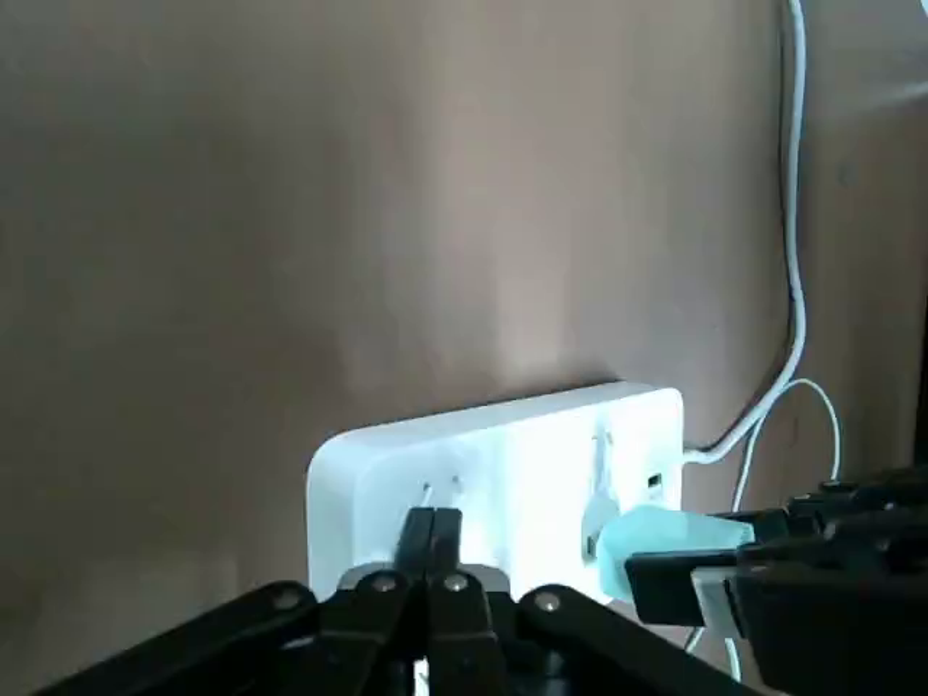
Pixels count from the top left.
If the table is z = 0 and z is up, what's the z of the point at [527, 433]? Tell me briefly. The point at [527, 433] is 2.5 centimetres above the table.
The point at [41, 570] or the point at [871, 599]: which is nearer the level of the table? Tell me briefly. Of the point at [41, 570] and the point at [871, 599], the point at [41, 570] is lower.
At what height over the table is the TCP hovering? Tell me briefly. To bring its tips level with the table, the hand must descend 3.4 centimetres.
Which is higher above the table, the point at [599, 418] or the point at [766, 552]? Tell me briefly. Of the point at [599, 418] and the point at [766, 552], the point at [766, 552] is higher.
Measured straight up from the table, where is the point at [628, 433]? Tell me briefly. Measured up from the table, the point at [628, 433] is at 2.7 centimetres.
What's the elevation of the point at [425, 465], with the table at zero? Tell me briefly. The point at [425, 465] is 2.5 centimetres above the table.
